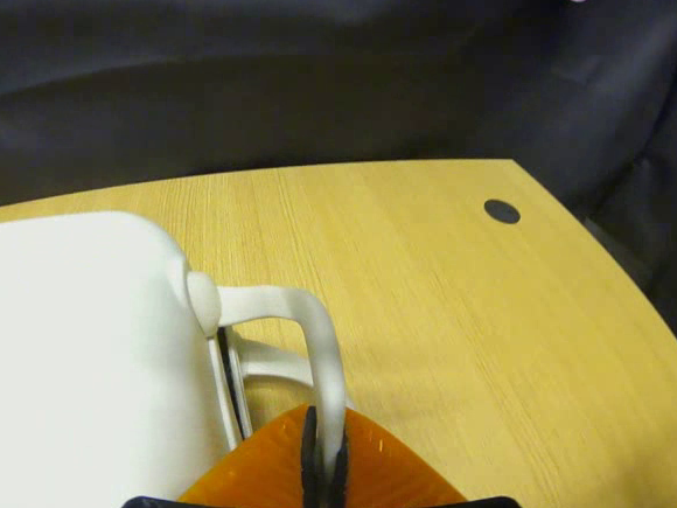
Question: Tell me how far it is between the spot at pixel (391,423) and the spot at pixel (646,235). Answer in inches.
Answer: 28.5 inches.

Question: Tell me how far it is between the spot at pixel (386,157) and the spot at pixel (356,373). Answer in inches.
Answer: 13.7 inches.

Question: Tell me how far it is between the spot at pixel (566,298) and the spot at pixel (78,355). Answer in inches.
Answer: 18.0 inches.

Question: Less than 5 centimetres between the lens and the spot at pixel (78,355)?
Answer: Nope.

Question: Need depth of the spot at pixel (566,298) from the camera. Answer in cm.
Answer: 37.6 centimetres.

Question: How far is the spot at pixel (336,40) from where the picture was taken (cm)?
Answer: 34.8 centimetres.

